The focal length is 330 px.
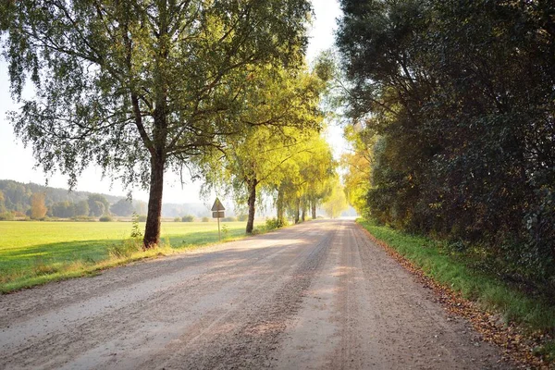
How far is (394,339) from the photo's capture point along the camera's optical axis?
447 cm

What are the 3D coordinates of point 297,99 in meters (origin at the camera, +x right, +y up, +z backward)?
(0.93, 4.01, -15.50)

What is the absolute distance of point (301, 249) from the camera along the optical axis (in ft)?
49.3

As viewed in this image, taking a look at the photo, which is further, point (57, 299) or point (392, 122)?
point (392, 122)

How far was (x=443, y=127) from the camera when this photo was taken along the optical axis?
7.48 metres

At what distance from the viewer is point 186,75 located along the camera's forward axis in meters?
11.1

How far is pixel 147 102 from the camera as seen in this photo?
1311cm

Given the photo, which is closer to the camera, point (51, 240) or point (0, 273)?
point (0, 273)

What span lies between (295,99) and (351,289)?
10.4 metres

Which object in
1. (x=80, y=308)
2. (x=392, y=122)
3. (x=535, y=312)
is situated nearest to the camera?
(x=535, y=312)

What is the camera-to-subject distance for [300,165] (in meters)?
31.1

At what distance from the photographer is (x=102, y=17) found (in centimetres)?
1166

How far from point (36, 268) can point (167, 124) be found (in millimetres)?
6530

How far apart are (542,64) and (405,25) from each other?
6.26 m

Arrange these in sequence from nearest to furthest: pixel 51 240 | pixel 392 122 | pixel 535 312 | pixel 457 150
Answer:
pixel 535 312
pixel 457 150
pixel 392 122
pixel 51 240

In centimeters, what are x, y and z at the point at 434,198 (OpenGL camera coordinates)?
(514, -44, -1083)

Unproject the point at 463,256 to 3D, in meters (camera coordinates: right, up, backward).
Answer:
(5.76, -2.22, -10.21)

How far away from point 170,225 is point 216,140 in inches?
2505

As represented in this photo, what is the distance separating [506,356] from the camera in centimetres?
397

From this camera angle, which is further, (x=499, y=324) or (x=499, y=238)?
(x=499, y=238)

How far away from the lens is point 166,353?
394 cm

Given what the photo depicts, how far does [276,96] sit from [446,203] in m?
8.48

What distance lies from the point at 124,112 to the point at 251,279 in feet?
24.8
